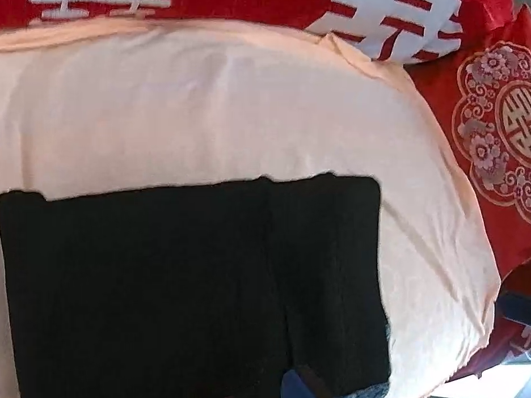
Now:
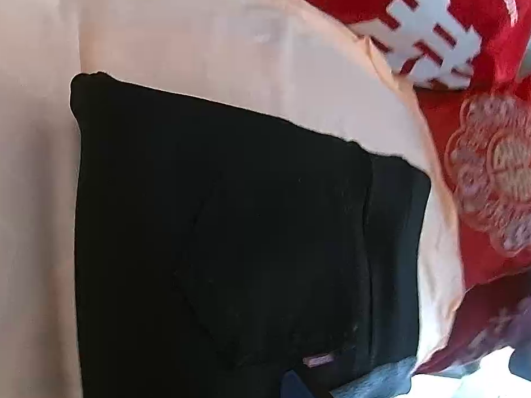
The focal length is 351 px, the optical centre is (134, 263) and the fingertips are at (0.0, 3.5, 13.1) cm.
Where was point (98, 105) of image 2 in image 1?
[10, 222]
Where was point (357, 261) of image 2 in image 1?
[261, 309]
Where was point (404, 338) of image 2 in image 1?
[343, 373]
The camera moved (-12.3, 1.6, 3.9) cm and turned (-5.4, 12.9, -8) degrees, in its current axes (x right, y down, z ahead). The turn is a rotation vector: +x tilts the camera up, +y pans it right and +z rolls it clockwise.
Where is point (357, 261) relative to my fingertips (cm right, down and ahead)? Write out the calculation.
Match in image 1: (261, 309)
Lens distortion: too large to triangulate
Estimated depth ≈ 21.5 cm
Right of the camera ≈ 15.9 cm
Down from the camera ≈ -0.2 cm
Offset = (right, down, depth) - fingertips = (15.9, -0.2, 21.5) - (0.0, 3.5, 13.1) = (15.9, -3.7, 8.4) cm
Would closing now pinch that exact spot? no
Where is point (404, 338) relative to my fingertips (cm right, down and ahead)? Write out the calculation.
Match in image 1: (343, 373)
Lens distortion: too large to triangulate
Estimated depth ≈ 21.9 cm
Right of the camera ≈ 22.0 cm
Down from the camera ≈ 6.1 cm
Offset = (right, down, depth) - fingertips = (22.0, 6.1, 21.9) - (0.0, 3.5, 13.1) = (22.0, 2.6, 8.8) cm
Would closing now pinch that exact spot? no
